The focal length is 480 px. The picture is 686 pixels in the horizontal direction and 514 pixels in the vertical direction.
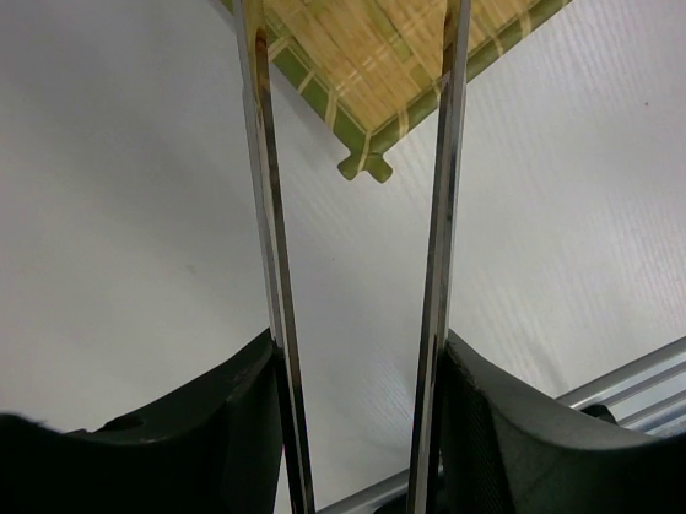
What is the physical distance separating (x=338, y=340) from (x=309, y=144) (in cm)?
12.0

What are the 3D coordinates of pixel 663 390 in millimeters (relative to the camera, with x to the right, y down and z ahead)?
(234, 97, 338)

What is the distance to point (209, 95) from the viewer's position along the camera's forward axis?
21.3 cm

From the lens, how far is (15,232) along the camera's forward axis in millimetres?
237

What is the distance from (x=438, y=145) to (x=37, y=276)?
0.706 ft

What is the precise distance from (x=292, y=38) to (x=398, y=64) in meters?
0.04

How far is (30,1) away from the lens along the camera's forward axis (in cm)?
19.1

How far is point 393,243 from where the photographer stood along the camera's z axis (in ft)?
0.85

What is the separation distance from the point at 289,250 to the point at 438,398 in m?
0.15

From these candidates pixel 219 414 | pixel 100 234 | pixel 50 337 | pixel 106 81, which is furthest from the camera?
pixel 50 337

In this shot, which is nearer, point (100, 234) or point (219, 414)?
point (219, 414)

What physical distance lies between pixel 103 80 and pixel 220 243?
8.9cm

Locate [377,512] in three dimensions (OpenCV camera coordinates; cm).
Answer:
(2.7, 20.4, 37.4)

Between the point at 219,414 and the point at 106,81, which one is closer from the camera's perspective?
the point at 219,414

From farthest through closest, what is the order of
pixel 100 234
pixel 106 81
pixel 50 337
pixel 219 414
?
pixel 50 337 > pixel 100 234 > pixel 106 81 > pixel 219 414

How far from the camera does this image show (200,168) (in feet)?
0.75

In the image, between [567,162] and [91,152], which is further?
[567,162]

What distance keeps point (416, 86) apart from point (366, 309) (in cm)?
12.7

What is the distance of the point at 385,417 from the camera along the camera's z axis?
32.5 cm

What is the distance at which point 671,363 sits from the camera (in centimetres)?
32.5

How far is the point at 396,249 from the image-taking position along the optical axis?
0.26m

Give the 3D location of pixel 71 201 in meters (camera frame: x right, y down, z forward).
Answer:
(-0.130, -0.026, 0.231)

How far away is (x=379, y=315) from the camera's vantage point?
281 mm
